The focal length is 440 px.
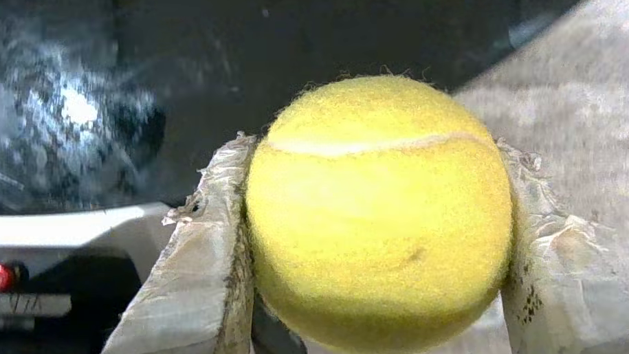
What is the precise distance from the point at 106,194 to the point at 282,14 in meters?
0.138

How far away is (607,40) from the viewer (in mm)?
627

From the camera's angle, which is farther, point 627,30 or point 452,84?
point 627,30

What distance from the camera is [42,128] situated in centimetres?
24.7

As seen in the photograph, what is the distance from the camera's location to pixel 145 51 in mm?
239

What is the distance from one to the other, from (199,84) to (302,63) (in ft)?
0.186

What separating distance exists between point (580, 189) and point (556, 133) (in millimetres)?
94

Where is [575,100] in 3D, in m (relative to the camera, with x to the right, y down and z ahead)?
(0.390, -0.115, 0.638)

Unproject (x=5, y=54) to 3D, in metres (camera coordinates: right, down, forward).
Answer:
(-0.166, -0.066, 0.243)

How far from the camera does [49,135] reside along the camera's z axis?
247mm

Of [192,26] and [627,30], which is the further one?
[627,30]

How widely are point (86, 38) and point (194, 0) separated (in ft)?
0.201

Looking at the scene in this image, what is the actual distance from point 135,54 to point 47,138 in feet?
0.223

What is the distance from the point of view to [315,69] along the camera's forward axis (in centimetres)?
23.6

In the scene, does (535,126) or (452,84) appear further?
(535,126)

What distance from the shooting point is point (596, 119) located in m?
0.640

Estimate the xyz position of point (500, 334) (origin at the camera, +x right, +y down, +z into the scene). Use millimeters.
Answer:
(295, 251, 686)

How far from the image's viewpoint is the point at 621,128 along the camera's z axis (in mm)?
639

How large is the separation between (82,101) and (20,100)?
34 mm

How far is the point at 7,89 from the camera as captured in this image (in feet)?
0.805

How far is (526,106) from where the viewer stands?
643mm
